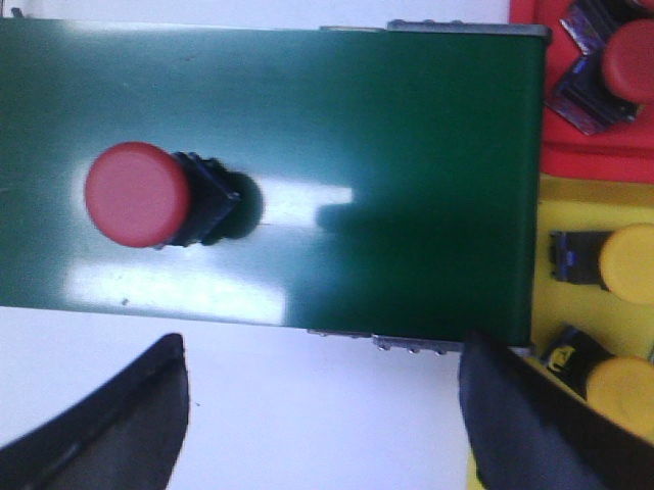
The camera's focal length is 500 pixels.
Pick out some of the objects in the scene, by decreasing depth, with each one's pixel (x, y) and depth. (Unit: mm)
1. green metal tray: [395, 172]; 247 mm
2. yellow push button: [621, 389]; 235 mm
3. yellow push button: [626, 258]; 233 mm
4. red push button: [627, 62]; 231 mm
5. red push button: [137, 194]; 190 mm

